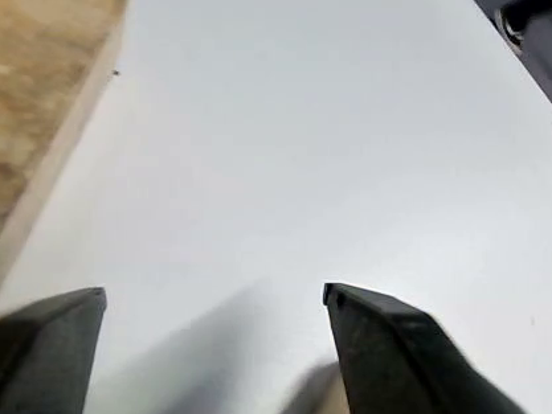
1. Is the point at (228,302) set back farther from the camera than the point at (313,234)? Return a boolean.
false
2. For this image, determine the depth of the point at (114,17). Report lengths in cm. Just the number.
11.0
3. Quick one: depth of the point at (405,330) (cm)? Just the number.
6.9
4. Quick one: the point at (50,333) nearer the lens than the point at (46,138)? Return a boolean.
true
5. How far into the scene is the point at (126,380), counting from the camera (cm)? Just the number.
9.3
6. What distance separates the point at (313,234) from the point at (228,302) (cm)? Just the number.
4.2
